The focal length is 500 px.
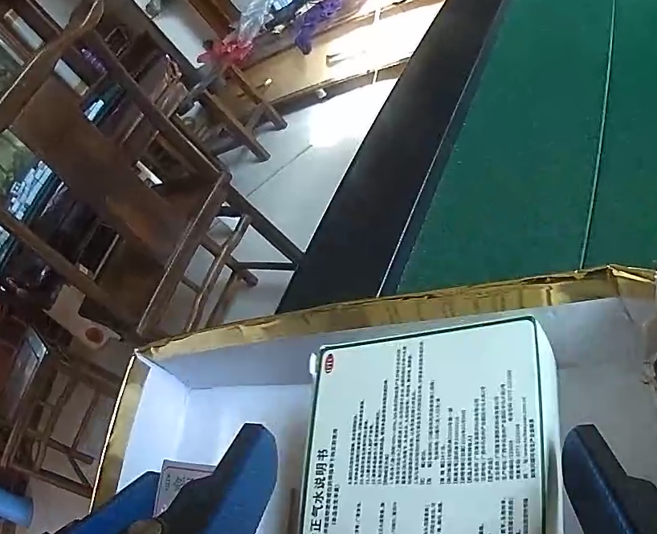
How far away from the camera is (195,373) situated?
9.11 inches

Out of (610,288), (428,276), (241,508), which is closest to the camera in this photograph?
(241,508)

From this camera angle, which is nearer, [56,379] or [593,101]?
[593,101]

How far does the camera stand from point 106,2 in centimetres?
242.8

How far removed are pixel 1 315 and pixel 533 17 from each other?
2.664 metres

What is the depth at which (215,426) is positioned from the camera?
0.737 feet

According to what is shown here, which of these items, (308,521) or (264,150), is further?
(264,150)

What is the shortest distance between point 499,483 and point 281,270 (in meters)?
1.358

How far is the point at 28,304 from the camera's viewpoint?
1.190 m

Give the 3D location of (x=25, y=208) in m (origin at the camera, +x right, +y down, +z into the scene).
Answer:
(-0.927, -0.187, 1.297)

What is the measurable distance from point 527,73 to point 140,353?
10.46 inches

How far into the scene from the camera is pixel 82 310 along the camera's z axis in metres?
1.231

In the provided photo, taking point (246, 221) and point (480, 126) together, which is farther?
point (246, 221)

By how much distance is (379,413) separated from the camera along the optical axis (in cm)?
13.2

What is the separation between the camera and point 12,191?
149.4 cm

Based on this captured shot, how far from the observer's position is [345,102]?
6.700 ft

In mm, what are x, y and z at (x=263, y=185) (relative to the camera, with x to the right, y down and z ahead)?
(-278, -338, 2047)

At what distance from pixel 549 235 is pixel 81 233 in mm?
1305

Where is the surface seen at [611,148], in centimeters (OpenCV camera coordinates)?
(12.9, -5.8, 20.0)

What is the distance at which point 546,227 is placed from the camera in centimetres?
19.8

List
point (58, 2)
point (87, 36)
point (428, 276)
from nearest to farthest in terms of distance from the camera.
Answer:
1. point (428, 276)
2. point (87, 36)
3. point (58, 2)

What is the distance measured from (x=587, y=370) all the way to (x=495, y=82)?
0.202 meters

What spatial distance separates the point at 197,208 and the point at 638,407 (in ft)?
3.434
